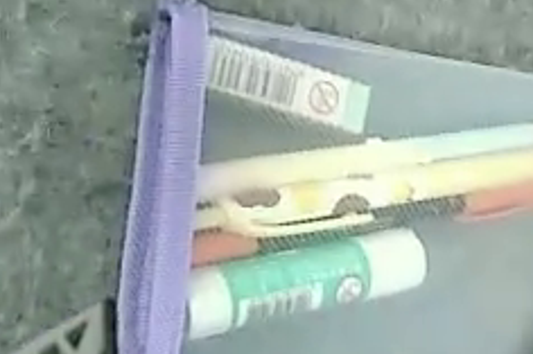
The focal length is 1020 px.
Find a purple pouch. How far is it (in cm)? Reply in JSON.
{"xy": [378, 325], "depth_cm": 32.5}
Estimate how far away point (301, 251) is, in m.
0.301
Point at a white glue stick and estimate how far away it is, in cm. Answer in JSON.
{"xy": [369, 267], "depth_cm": 31.2}
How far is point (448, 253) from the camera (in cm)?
33.7
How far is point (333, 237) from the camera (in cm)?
30.8
